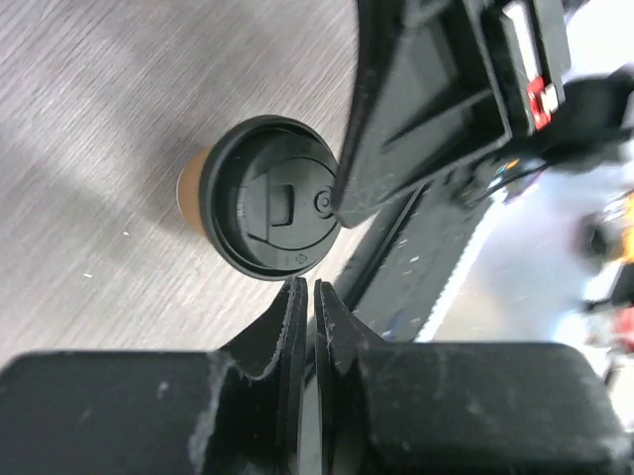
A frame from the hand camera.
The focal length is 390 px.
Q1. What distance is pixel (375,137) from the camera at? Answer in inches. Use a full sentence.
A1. Pixel (375,137) lies at roughly 6.2 inches from the camera.

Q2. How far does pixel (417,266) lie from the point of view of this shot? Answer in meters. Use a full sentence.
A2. Along the camera's viewing axis, pixel (417,266) is 0.432 meters out.

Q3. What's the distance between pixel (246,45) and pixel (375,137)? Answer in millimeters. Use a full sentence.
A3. The real-world distance between pixel (246,45) and pixel (375,137) is approximately 180 millimeters.

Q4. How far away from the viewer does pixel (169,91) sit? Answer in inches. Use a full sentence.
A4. Measured from the camera, pixel (169,91) is 10.2 inches away.

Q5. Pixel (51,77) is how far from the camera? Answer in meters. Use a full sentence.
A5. Pixel (51,77) has a depth from the camera of 0.220 meters.

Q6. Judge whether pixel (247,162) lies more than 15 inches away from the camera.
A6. no

